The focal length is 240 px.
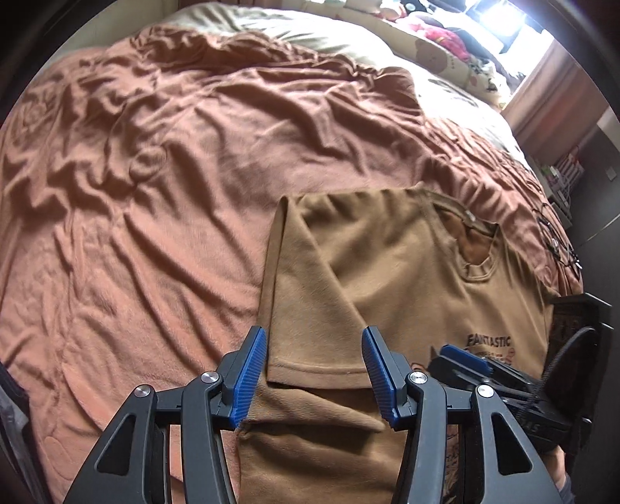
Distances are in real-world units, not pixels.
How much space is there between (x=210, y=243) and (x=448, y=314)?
0.279 metres

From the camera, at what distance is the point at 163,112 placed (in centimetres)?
24.1

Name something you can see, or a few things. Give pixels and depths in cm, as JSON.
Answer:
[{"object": "rumpled pink blanket", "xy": [155, 194], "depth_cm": 22.3}, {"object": "brown T-shirt", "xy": [407, 279], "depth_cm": 24.4}]

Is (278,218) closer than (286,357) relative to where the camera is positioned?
No

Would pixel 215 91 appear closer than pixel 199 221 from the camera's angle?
No

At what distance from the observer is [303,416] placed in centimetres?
16.2

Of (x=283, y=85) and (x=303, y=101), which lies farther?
(x=283, y=85)

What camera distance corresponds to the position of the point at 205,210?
23.4 centimetres

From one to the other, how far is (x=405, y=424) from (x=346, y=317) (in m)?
0.149

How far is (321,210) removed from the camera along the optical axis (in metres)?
0.254

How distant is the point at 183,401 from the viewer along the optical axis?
0.201ft

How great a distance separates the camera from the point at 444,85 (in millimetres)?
689

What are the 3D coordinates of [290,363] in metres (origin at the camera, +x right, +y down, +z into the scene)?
(-0.017, 0.076, 0.182)

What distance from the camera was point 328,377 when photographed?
0.607 feet

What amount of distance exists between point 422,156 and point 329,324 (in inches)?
11.30

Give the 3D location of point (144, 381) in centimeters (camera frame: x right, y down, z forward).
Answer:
(-14.4, 9.7, 15.2)

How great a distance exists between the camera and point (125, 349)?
156 millimetres

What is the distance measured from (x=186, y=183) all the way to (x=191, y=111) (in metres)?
0.146
